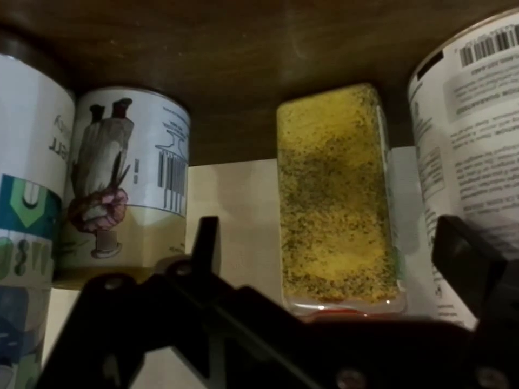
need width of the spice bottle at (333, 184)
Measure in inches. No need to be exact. approx. 2 in
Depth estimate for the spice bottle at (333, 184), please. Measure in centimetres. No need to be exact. approx. 20 cm
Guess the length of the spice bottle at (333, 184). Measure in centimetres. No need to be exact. approx. 11 cm
